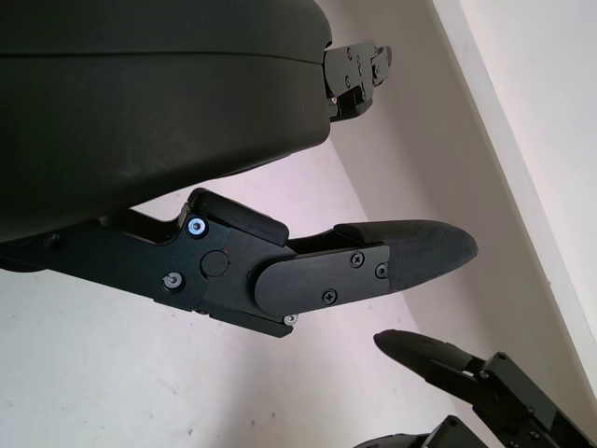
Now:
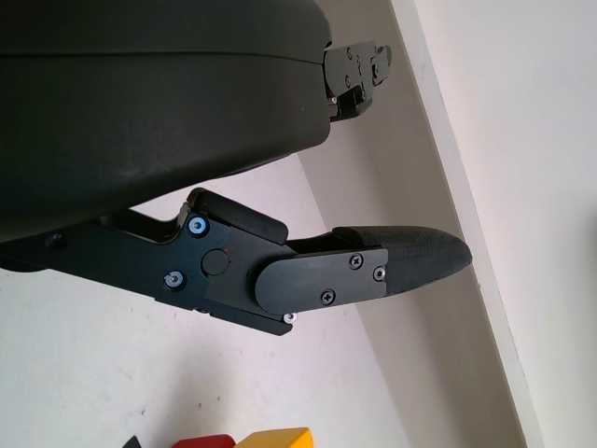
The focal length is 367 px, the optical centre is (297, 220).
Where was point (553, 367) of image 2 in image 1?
out of view
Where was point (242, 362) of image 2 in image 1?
[295, 375]
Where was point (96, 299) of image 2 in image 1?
[134, 304]
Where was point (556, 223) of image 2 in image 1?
out of view
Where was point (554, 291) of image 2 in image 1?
out of view
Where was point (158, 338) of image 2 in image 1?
[203, 348]
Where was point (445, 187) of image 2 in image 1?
[501, 175]
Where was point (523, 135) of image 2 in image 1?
[588, 110]
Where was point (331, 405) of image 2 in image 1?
[395, 423]
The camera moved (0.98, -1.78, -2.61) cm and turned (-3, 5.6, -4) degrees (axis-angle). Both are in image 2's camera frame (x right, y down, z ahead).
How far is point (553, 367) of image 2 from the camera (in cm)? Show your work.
Same point in image 1: out of view, so can't triangulate
Depth by eye: about 58.6 cm
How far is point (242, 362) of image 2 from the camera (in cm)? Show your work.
Same point in image 1: (295, 375)
Lens distortion: small
Without the rotation = (295, 375) rotated by (3, -5.6, 4) degrees = (249, 352)
Shift in y = 352 - 362 = -10 px
Pixels from centre = 352 - 220 = 132 px
Depth = (focal length * move down - pixels from centre * move ahead) / shift = (367 * (-1.78) - 132 * (-2.61)) / (-10) = (-653.26 - (-344.52)) / (-10) = -308.74 / (-10) = 30.9 cm
